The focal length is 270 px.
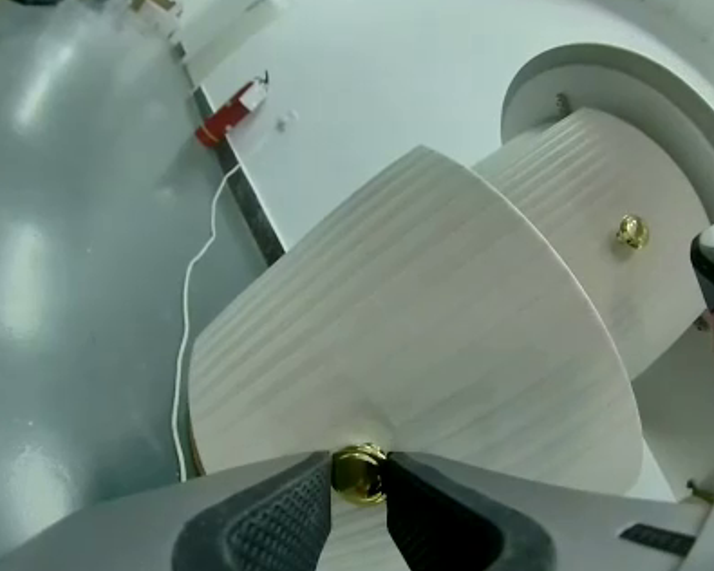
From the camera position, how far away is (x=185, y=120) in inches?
48.60

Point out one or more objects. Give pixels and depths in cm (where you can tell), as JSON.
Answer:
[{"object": "small brass knob", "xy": [357, 477]}, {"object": "red fire extinguisher", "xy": [230, 120], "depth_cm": 121.7}]

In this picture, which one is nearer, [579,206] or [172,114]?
[579,206]

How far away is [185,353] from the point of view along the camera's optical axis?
17.66 inches

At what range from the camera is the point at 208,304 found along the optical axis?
0.59m

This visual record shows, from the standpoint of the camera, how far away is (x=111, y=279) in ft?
1.33

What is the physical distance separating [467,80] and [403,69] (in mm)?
279

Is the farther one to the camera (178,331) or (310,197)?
(310,197)

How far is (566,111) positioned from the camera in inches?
11.07

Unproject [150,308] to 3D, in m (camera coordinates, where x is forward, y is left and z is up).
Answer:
(0.447, 0.392, -0.033)

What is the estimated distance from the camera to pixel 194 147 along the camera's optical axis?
1.12m

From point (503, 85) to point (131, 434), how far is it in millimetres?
1408

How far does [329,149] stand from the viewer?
3.441 ft

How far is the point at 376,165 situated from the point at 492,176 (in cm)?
77.0

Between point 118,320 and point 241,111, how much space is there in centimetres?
124.8

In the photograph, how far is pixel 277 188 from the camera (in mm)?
1096

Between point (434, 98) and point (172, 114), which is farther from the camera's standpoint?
point (172, 114)

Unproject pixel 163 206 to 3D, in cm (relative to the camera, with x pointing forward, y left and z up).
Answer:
(67.0, 53.6, 23.3)
